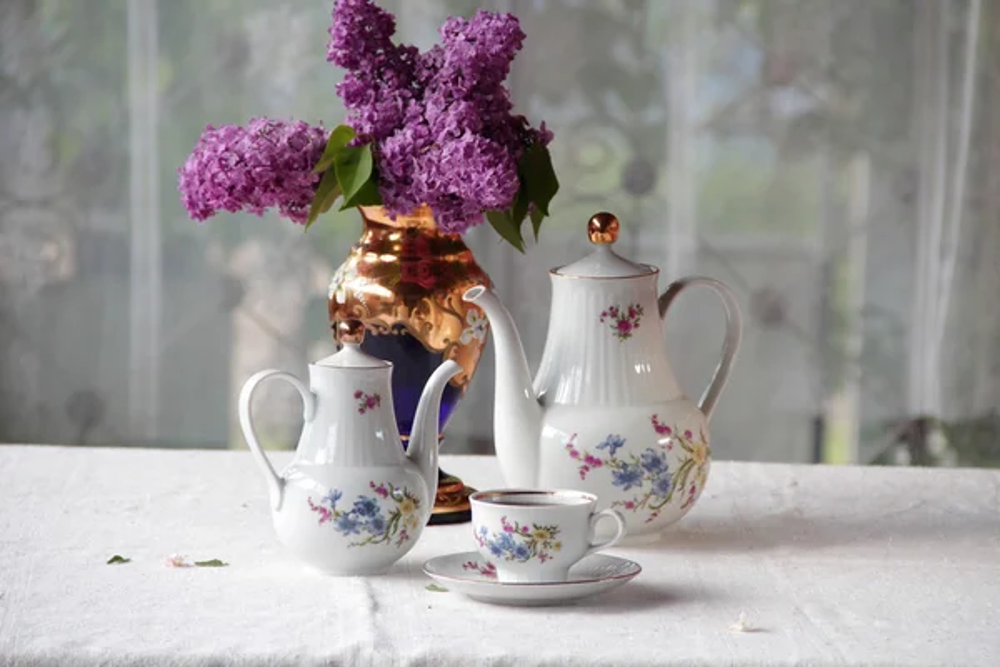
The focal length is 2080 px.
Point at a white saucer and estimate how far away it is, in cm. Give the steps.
Location: (529, 594)
Edge pixels: (424, 571), (639, 572)
Size in pixels = √((639 − 424)² + (572 − 571)²) = 215 px
Actual size ≈ 13.0 cm
Depth = focal length × actual size / size in pixels = 2080 × 13.0 / 215 = 125.8 cm
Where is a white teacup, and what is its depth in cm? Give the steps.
Location: (537, 532)
Edge pixels: (474, 532), (624, 531)
Size in pixels = √((624 − 474)² + (532 − 531)²) = 150 px
Actual size ≈ 9.1 cm
Depth = focal length × actual size / size in pixels = 2080 × 9.1 / 150 = 126.2 cm
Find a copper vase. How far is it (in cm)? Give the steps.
Location: (415, 317)
Edge pixels: (379, 207), (462, 521)
Size in pixels = √((462 − 379)² + (521 − 207)²) = 325 px
Actual size ≈ 22.7 cm
Depth = focal length × actual size / size in pixels = 2080 × 22.7 / 325 = 145.3 cm
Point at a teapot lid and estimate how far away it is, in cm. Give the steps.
Location: (604, 254)
Edge pixels: (555, 269), (655, 269)
Size in pixels = 655 − 555 = 100 px
Actual size ≈ 6.9 cm
Depth = focal length × actual size / size in pixels = 2080 × 6.9 / 100 = 143.5 cm
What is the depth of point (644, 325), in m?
1.426
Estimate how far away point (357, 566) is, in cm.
130.5
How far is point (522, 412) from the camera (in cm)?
140.3
